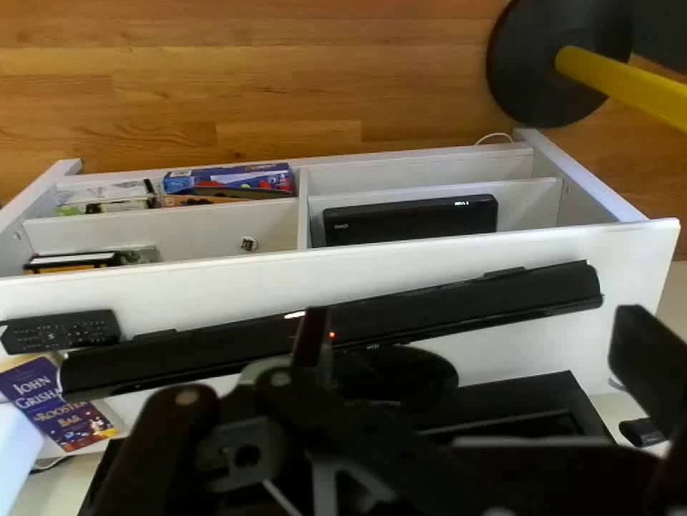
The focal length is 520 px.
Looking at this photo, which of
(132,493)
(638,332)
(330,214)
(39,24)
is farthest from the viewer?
(39,24)

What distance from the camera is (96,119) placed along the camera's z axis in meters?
1.301

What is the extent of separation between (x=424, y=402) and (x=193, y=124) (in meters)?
0.875

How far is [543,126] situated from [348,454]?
1347 mm

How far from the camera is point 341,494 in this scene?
0.100m

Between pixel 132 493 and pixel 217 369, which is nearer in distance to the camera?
pixel 132 493

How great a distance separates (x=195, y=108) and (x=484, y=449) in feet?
4.309

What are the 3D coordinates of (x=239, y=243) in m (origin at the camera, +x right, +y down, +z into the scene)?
(-0.216, -0.031, 1.115)

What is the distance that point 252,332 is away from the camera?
0.791m

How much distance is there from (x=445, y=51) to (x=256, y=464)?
1260 mm

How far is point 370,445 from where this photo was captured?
0.087 m

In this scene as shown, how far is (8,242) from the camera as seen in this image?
103.4 cm

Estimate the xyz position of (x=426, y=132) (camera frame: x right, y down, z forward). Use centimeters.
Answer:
(21.2, -32.1, 133.2)

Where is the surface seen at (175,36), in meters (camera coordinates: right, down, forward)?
(-0.373, -0.493, 1.203)

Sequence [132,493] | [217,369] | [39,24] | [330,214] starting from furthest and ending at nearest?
[39,24] > [330,214] > [217,369] > [132,493]

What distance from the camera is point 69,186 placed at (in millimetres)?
1209

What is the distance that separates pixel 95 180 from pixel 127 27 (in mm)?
343

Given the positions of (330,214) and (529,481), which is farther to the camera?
(330,214)

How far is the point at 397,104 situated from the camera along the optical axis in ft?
4.241

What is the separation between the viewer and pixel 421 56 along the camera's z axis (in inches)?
48.49

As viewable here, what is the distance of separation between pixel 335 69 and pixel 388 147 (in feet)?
0.772

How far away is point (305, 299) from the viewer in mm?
825

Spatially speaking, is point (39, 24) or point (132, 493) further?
point (39, 24)
